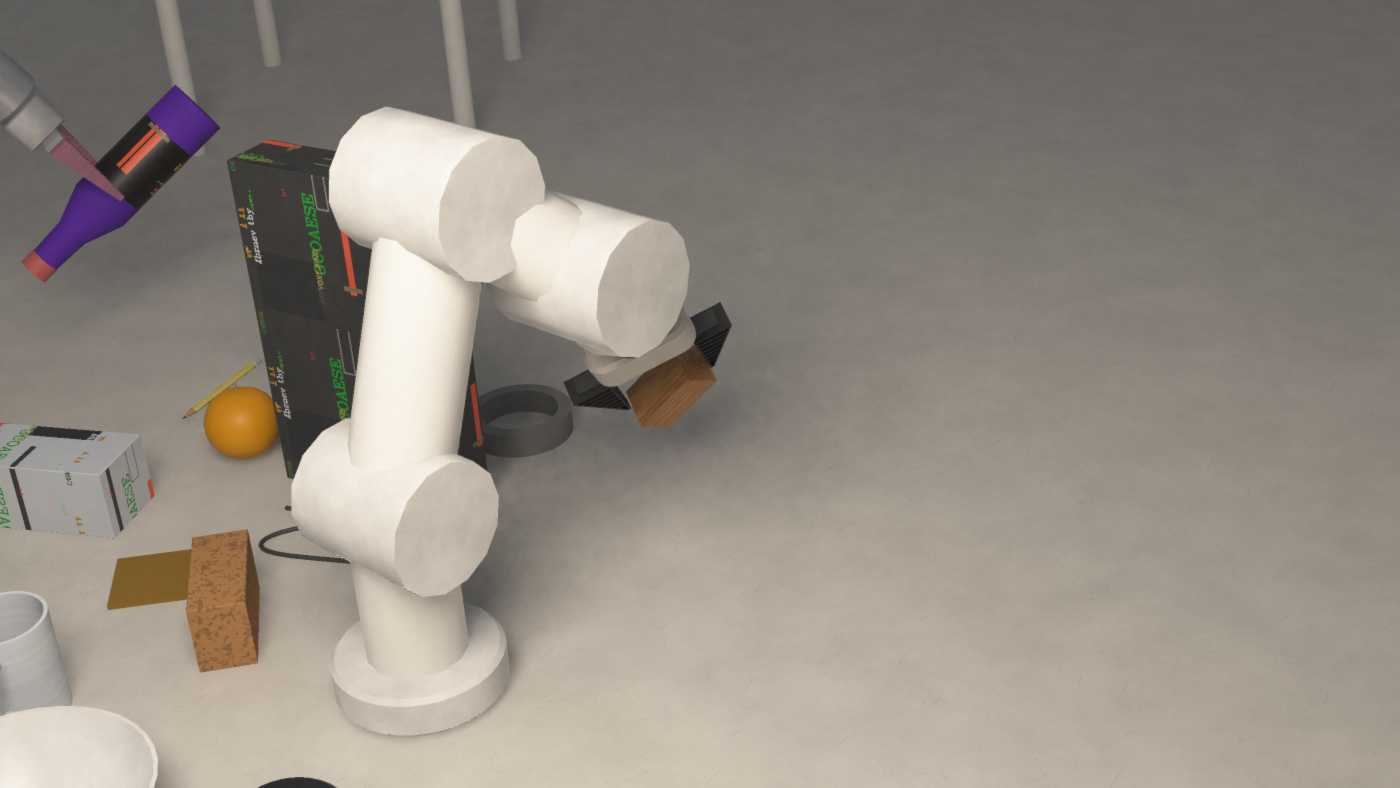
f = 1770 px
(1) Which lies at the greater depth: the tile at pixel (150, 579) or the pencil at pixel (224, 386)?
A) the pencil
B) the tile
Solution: A) the pencil
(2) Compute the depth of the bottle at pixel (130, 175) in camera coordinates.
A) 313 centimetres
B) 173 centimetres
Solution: B) 173 centimetres
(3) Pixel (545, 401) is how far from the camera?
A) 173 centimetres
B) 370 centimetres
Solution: A) 173 centimetres
